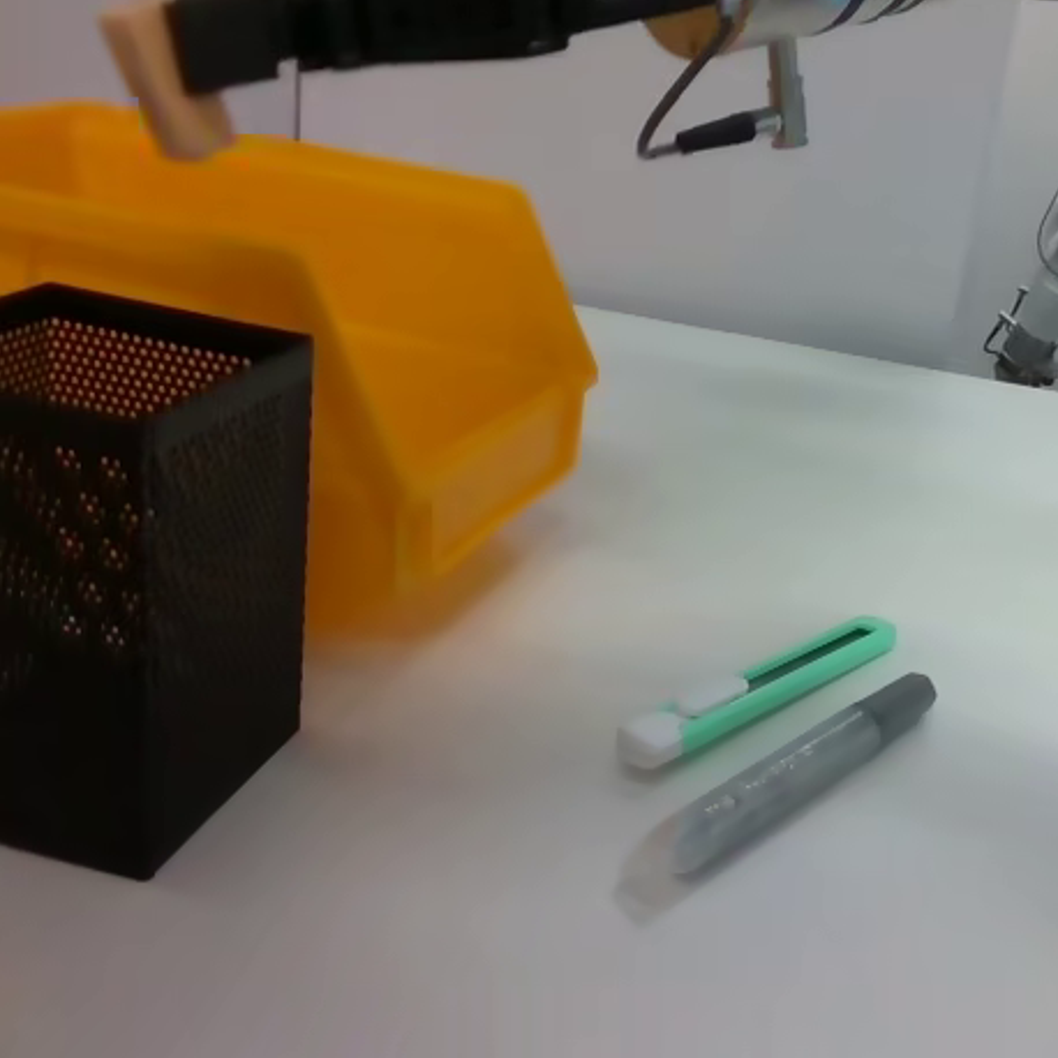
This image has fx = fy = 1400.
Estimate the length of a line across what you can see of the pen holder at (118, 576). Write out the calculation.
Actual size ≈ 13.4 cm
Opposite edges: (151, 306), (151, 876)
Apparent size = 876 − 306 = 570 px
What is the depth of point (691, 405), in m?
0.68
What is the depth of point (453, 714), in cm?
39.3
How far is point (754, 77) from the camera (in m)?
0.79
